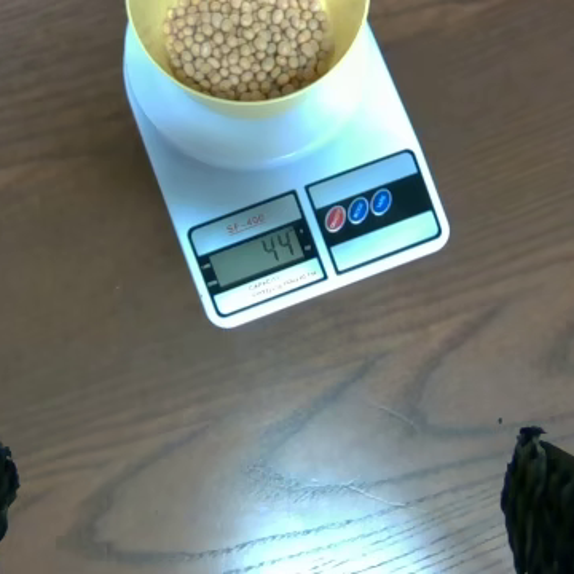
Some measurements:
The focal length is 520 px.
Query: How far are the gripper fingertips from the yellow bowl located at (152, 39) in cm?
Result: 24.4 centimetres
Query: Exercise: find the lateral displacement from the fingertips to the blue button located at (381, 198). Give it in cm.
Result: 7.0 centimetres to the right
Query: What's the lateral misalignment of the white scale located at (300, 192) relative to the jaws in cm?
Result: 2.2 centimetres to the right
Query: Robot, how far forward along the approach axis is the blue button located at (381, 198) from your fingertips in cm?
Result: 22.6 centimetres
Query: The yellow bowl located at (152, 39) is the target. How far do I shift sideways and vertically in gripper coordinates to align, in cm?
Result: 5.8 centimetres to the left and 7.0 centimetres up
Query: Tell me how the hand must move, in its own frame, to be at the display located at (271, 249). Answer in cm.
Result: 0.5 centimetres to the right, 4.1 centimetres down and 21.1 centimetres forward
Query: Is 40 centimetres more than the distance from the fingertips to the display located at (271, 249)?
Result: yes
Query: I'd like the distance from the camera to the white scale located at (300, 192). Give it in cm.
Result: 30.2 centimetres
